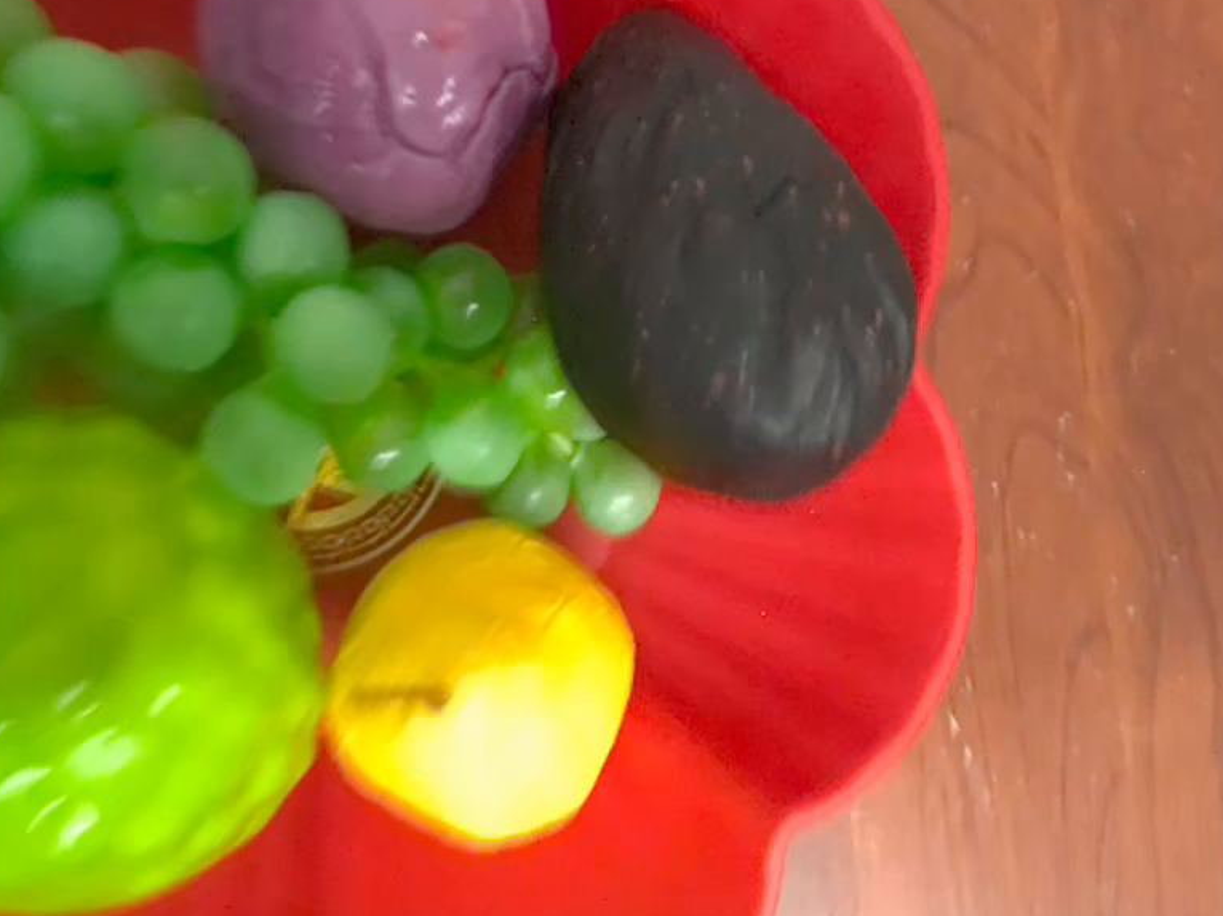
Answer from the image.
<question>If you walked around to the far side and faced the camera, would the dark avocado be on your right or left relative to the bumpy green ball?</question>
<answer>left</answer>
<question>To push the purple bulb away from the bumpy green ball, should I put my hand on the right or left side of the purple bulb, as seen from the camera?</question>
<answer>left</answer>
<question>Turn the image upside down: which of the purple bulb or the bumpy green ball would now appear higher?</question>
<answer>the bumpy green ball</answer>
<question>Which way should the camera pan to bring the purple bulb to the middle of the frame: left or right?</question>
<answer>left</answer>
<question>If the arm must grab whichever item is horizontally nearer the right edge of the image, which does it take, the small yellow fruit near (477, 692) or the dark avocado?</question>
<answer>the dark avocado</answer>
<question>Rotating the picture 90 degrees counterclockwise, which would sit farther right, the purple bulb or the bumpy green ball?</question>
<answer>the bumpy green ball</answer>
